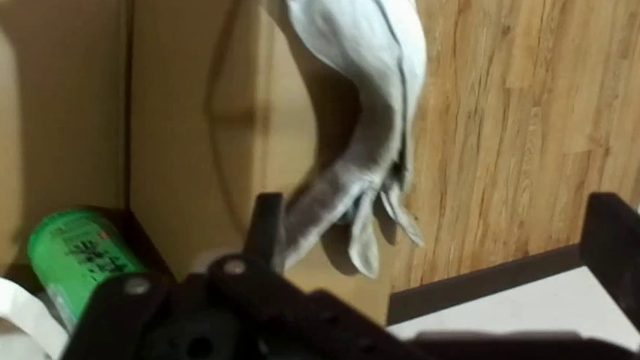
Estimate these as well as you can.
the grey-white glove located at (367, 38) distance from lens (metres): 0.239
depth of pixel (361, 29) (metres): 0.238
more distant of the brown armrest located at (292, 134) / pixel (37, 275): pixel (37, 275)
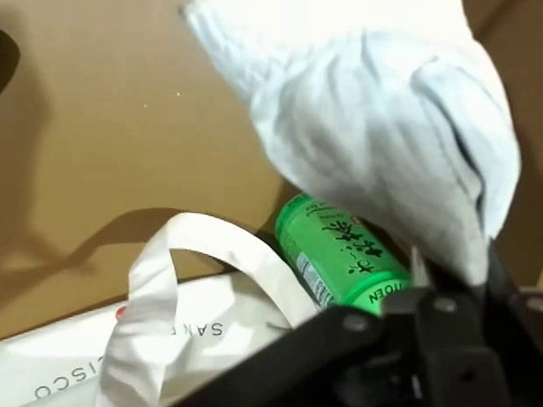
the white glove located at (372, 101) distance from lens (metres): 0.147
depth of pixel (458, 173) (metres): 0.141
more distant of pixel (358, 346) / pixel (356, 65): pixel (356, 65)
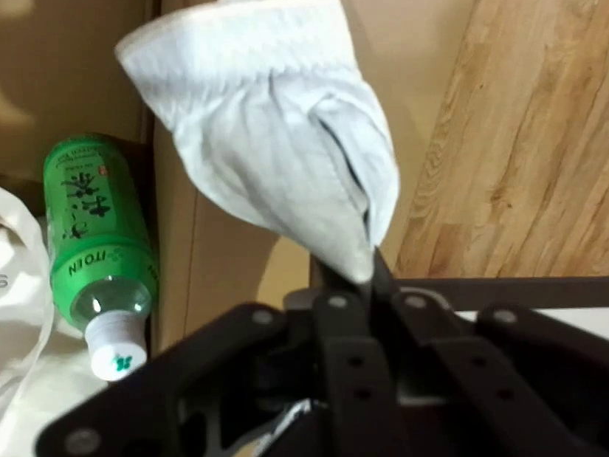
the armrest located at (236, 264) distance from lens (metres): 0.231
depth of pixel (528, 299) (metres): 1.270
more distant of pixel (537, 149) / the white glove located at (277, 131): pixel (537, 149)
